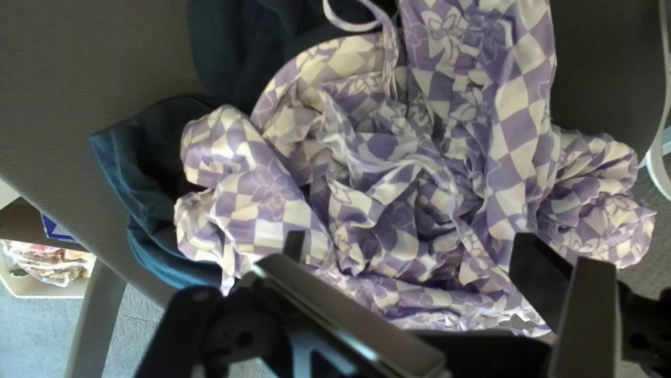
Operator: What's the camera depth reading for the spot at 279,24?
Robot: 223 millimeters
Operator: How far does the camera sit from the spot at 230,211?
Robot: 217 millimeters
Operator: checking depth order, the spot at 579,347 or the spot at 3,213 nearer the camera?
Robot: The spot at 579,347
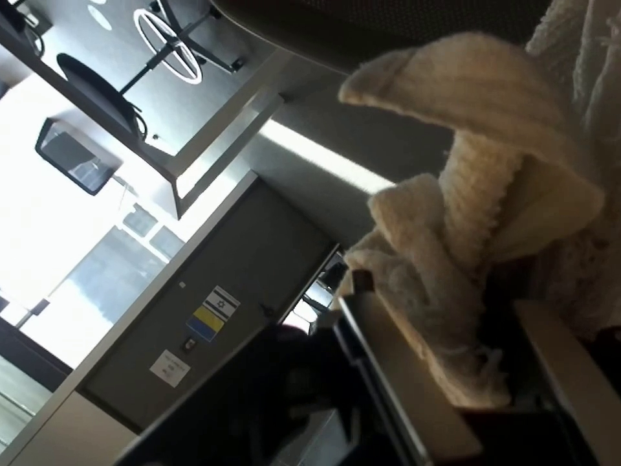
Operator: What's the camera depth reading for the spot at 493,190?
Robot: 109 millimeters
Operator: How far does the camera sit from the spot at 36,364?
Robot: 4789 millimeters
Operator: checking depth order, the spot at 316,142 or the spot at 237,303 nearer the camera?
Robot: The spot at 316,142
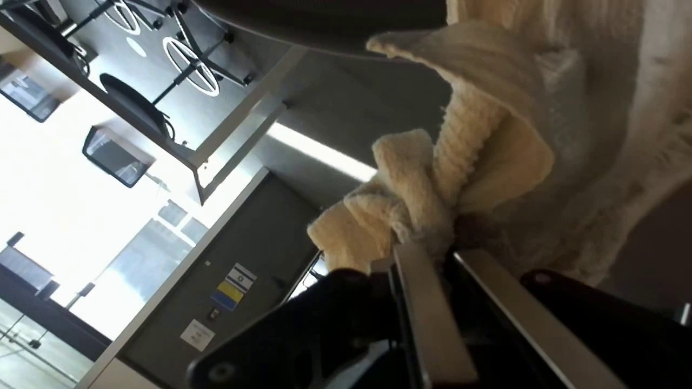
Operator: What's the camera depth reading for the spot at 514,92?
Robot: 118 millimeters
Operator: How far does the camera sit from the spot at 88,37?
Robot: 4023 millimeters
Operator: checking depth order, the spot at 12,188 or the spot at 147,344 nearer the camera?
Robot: The spot at 147,344
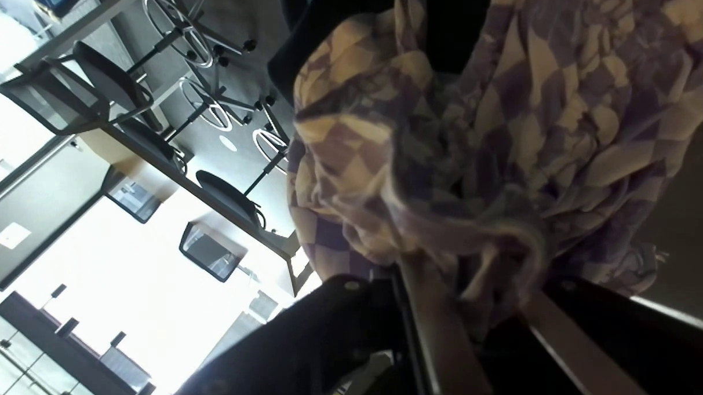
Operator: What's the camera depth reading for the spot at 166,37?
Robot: 2446 millimeters
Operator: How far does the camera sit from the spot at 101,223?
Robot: 4636 millimeters
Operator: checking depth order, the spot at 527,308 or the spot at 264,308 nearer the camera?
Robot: The spot at 527,308
